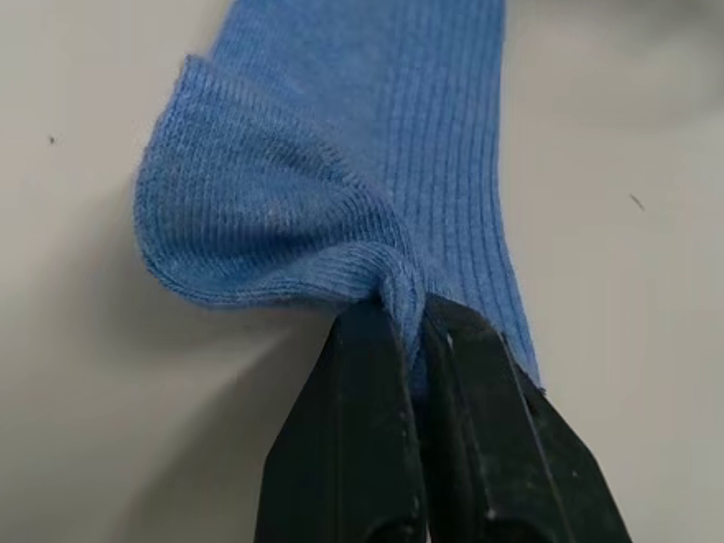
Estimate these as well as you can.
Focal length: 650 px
### So how far away from us is point x=680, y=58 in this picture, in m?
Somewhere near 0.238 m.

### What's the distance to point x=257, y=64 from the camera position, in m?
Approximately 0.133 m.

### What's farther from the viewpoint: point x=143, y=464 or point x=621, y=180?
Point x=621, y=180 lies farther out.

